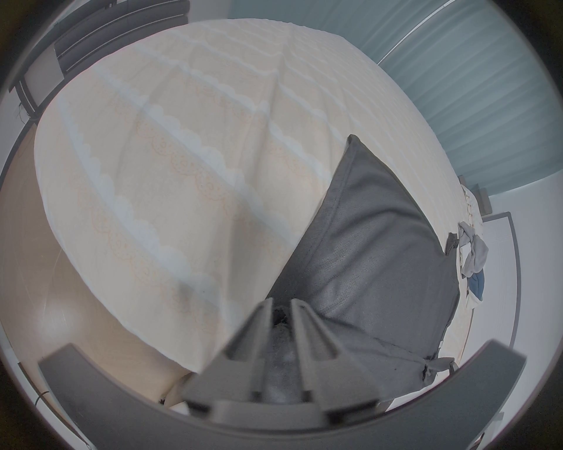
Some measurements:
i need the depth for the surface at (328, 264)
approx. 130 millimeters
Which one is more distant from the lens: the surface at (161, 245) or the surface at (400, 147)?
the surface at (400, 147)
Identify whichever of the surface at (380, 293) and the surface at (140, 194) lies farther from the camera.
the surface at (380, 293)
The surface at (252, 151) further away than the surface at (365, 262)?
nope
